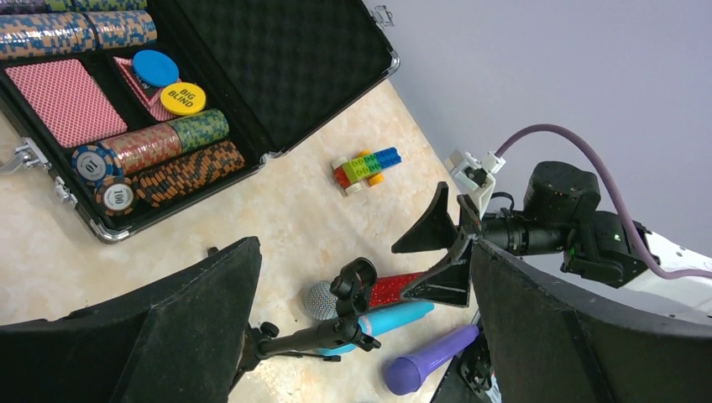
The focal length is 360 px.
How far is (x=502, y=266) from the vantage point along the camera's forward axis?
0.114 meters

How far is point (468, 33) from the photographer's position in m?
0.758

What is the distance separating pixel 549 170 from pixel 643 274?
0.161 m

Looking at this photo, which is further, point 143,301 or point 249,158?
point 249,158

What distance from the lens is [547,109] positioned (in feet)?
2.426

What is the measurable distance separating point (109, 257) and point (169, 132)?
0.143 metres

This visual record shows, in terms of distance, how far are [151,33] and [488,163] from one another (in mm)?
430

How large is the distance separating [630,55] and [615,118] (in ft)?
0.366

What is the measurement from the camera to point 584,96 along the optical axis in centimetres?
69.4

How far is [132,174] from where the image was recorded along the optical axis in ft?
1.224

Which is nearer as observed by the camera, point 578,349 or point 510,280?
point 578,349

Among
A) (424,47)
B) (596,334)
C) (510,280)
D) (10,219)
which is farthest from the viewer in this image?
(424,47)

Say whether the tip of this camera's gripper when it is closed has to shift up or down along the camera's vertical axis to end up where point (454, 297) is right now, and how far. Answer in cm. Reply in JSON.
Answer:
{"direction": "down", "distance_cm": 9.3}

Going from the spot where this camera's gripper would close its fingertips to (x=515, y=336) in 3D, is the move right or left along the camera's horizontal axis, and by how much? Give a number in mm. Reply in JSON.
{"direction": "right", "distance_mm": 44}

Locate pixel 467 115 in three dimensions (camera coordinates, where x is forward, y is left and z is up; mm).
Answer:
(833, -242, 198)

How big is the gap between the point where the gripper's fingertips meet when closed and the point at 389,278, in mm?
419

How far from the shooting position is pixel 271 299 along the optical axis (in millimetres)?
450

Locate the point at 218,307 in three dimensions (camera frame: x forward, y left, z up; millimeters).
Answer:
(109, 43, -32)

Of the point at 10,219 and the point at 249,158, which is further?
the point at 249,158

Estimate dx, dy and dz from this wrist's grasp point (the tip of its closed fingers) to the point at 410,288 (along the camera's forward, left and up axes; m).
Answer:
(0.280, -0.057, -0.083)

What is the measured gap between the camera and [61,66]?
1.223 ft

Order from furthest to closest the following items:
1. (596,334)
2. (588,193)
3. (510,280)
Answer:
(588,193) > (510,280) > (596,334)

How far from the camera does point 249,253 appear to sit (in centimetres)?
13.8

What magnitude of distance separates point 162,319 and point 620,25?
2.640 feet

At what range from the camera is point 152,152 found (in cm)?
38.1

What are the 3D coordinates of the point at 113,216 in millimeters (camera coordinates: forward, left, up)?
(359, 248, -15)

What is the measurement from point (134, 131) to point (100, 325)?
0.408m
